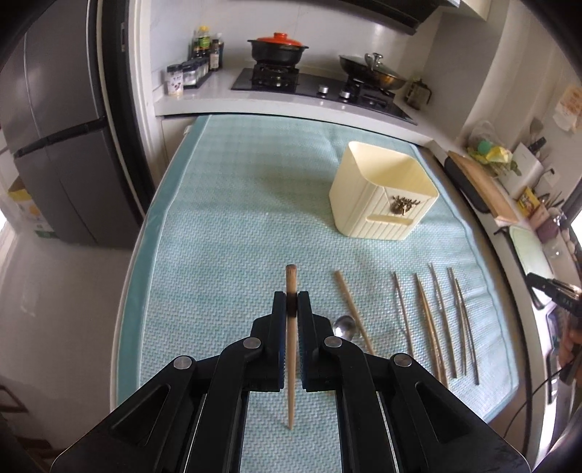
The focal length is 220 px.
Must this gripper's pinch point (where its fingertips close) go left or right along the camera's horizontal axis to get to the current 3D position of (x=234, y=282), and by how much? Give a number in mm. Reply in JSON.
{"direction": "left", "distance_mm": 80}

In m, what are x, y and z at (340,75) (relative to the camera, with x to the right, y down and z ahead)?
(0.287, -0.923, 0.985)

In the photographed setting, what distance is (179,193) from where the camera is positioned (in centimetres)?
40.0

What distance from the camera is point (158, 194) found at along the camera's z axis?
393 millimetres

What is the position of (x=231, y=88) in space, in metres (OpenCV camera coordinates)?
(-0.199, -0.528, 0.632)

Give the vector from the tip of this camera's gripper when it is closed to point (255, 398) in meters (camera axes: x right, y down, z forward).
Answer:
(-0.042, 0.161, 0.097)

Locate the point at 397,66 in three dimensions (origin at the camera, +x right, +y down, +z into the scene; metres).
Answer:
(0.631, -1.018, 0.894)

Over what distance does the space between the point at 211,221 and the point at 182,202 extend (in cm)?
8.2

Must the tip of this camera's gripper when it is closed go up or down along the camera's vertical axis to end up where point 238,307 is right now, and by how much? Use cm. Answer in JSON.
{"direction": "down", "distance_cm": 5.8}

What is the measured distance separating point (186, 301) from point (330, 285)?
0.714 ft

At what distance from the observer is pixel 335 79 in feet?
3.150

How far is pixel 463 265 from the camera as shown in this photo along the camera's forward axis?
0.414m

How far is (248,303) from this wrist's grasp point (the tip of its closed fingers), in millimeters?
189

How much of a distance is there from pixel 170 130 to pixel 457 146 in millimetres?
1203

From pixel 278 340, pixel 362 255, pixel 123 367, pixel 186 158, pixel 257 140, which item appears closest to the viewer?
pixel 278 340

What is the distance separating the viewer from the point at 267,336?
0.081m

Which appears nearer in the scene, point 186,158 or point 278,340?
point 278,340

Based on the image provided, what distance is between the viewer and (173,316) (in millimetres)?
271

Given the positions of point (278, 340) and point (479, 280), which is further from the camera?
point (479, 280)

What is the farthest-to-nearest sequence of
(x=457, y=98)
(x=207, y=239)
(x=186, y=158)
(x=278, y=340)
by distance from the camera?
(x=457, y=98)
(x=186, y=158)
(x=207, y=239)
(x=278, y=340)

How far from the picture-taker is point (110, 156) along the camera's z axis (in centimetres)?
59.6

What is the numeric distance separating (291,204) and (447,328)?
15.11 inches

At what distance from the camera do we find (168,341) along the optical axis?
0.816ft

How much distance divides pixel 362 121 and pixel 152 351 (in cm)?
83.0

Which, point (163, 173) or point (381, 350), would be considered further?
point (163, 173)

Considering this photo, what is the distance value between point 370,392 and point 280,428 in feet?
0.812

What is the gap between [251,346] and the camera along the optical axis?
0.072m
